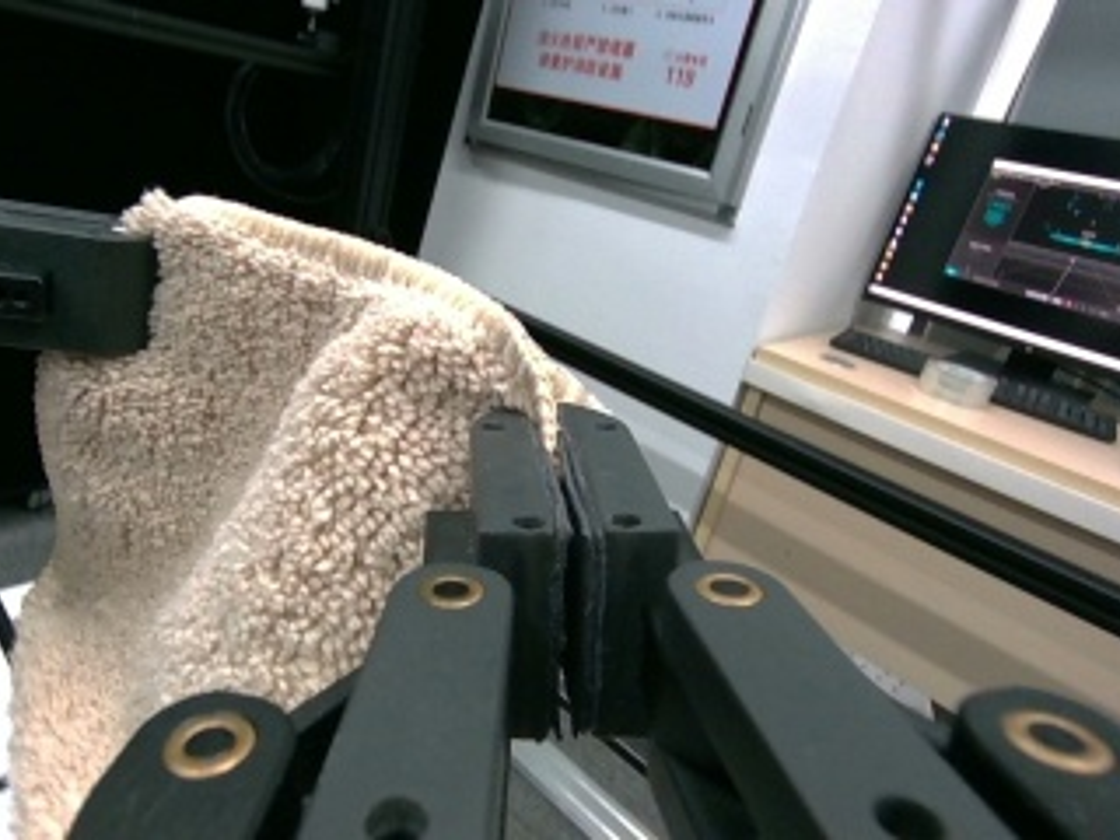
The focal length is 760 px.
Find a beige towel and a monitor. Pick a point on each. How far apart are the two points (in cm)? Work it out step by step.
Beige towel: at (190, 502), depth ≈ 15.9 cm
Monitor: at (1051, 250), depth ≈ 128.8 cm
Difference across the image ≈ 108.8 cm
Depth difference = 128.8 − 15.9 = 112.9 cm
Straight-line distance = √(difference across the image² + depth difference²) = √(108.8² + 112.9²) = 156.8 cm
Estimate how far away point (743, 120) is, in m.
1.197
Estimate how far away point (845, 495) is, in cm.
88.2
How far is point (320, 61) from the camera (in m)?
1.346
